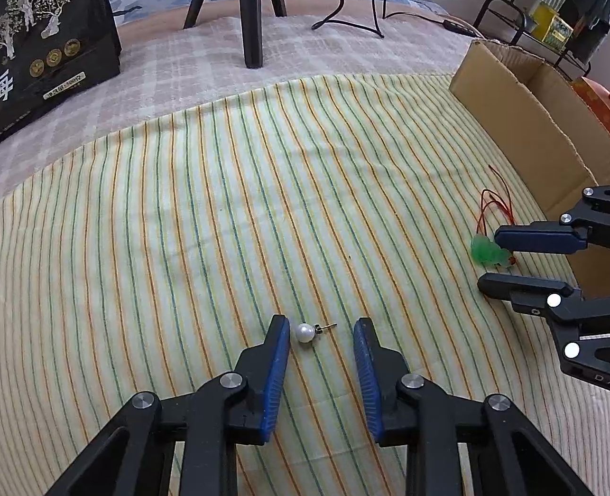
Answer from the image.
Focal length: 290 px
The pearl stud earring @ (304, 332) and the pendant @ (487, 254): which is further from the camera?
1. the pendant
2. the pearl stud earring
1
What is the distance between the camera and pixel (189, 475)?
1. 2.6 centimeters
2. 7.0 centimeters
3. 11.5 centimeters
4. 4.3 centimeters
4
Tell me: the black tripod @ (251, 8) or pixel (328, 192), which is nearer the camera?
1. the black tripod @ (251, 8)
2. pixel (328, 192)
2
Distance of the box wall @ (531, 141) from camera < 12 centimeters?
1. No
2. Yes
1
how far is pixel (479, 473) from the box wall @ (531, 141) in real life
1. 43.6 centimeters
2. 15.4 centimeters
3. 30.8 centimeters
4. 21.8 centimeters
4
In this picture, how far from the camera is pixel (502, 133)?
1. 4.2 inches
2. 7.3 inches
2
